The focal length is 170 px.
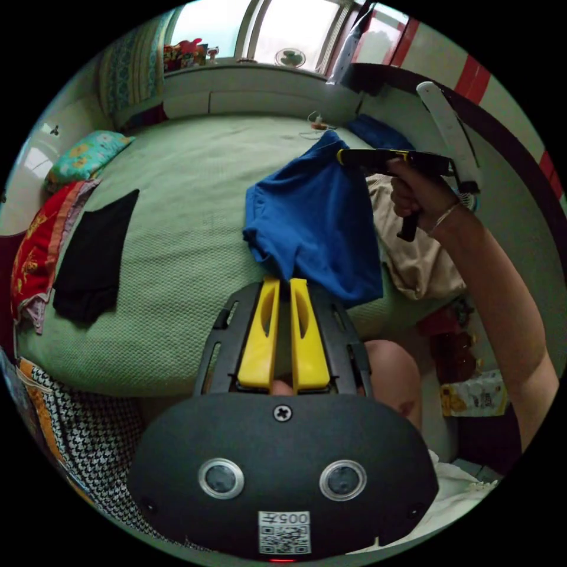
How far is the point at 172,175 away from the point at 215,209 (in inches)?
11.78

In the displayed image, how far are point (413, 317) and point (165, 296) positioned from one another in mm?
715

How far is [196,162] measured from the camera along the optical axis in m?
0.49

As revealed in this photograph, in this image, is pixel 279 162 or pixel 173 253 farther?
pixel 279 162

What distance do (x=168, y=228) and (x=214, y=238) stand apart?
0.462 ft

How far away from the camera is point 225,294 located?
0.34m

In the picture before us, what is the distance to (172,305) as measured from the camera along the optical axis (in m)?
0.31

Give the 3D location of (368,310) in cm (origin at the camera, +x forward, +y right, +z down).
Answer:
(38.2, 20.7, 5.9)

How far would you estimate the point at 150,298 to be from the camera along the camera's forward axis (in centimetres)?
30.1

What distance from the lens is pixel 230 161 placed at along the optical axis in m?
0.52

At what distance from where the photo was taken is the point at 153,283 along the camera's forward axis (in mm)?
314

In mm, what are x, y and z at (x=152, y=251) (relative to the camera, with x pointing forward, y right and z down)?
(332, -340, -90)

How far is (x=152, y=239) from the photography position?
34.1 cm

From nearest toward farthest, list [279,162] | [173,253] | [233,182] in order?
[173,253] → [233,182] → [279,162]

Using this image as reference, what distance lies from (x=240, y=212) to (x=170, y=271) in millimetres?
244

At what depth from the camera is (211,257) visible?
366 mm

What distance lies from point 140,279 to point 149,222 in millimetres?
174

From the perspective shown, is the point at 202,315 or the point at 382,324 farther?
the point at 382,324

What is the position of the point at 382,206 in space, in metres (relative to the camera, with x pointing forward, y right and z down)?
(0.389, 0.275, -0.230)

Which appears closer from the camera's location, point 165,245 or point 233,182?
point 165,245

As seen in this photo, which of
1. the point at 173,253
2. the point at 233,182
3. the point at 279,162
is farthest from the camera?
the point at 279,162

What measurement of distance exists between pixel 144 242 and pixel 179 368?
33.2 centimetres

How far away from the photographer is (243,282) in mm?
358
